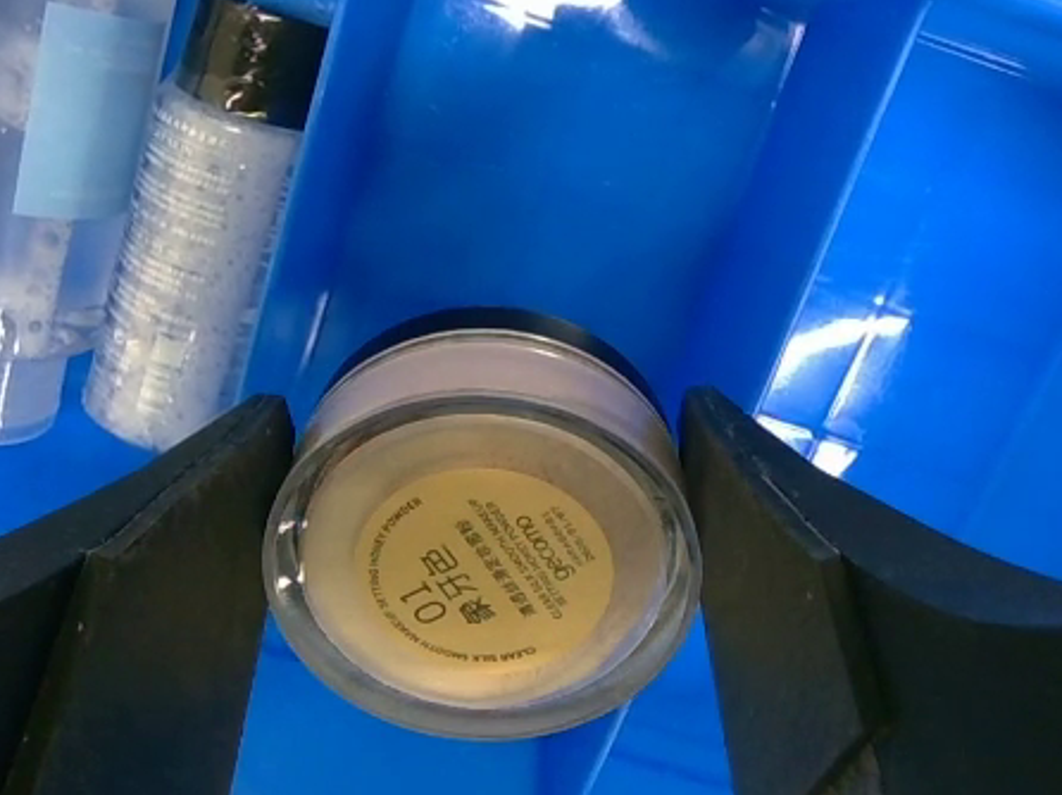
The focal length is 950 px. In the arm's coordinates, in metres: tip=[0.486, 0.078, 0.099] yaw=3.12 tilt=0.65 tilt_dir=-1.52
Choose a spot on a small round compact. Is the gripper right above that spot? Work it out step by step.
Small round compact: pixel (484, 548)
Going straight down, the gripper lands at: (486, 409)
Offset right in the image: about 0.003 m
Offset up in the image: about -0.007 m
Image right, in the arm's axes = (cos(yaw), sin(yaw)) = (cos(3.12), sin(3.12)) = (-1.000, 0.022)
Image up, in the arm's axes = (-sin(yaw), cos(yaw)) = (-0.022, -1.000)
Move = offset right * image right + offset up * image up = 0.003 * (-1.000, 0.022) + (-0.007) * (-0.022, -1.000) = (-0.003, 0.007) m
Goal = tip + move = (0.486, 0.078) + (-0.003, 0.007) = (0.483, 0.085) m
Length of the move = sqrt((-0.003)^2 + 0.007^2) = 0.008 m
Lined up (within 0.02 m)? 0.008 < 0.02, so yes
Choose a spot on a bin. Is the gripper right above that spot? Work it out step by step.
Bin: pixel (898, 160)
Going straight down, the gripper lands at: (486, 409)
Offset right in the image: about 0.081 m
Offset up in the image: about 0.033 m
Image right, in the arm's axes = (cos(yaw), sin(yaw)) = (cos(3.12), sin(3.12)) = (-1.000, 0.022)
Image up, in the arm's axes = (-sin(yaw), cos(yaw)) = (-0.022, -1.000)
Move = offset right * image right + offset up * image up = 0.081 * (-1.000, 0.022) + 0.033 * (-0.022, -1.000) = (-0.082, -0.031) m
Goal = tip + move = (0.486, 0.078) + (-0.082, -0.031) = (0.404, 0.047) m
Length of the move = sqrt((-0.082)^2 + (-0.031)^2) = 0.088 m
Lined up (within 0.02 m)? 0.088 >= 0.02, so no
